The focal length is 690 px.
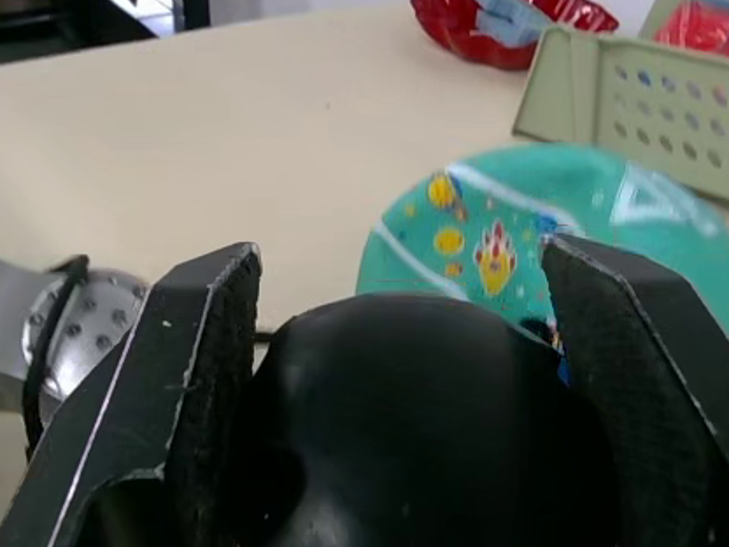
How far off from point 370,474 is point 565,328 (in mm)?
36

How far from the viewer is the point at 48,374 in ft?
0.835

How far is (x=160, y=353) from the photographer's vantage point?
0.067 m

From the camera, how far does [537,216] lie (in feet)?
0.917

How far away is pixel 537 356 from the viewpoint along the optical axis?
8.8cm

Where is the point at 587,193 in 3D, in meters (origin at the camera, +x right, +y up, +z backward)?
(0.085, 0.031, -0.264)

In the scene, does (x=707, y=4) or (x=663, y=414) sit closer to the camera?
(x=663, y=414)

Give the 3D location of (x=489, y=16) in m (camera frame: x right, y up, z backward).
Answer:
(0.149, 0.305, -0.800)

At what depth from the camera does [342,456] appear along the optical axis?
7.3cm

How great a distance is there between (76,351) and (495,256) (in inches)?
6.71

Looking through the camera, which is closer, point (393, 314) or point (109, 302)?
point (393, 314)

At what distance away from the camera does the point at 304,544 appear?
70 millimetres

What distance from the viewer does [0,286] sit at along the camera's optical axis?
0.268 m

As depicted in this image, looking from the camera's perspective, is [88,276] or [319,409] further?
[88,276]

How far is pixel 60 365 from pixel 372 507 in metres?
0.220

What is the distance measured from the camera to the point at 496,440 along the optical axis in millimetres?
75

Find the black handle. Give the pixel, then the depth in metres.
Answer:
(410, 481), 0.071 metres

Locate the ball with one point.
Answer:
[647, 244]

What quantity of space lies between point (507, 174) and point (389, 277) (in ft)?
0.218
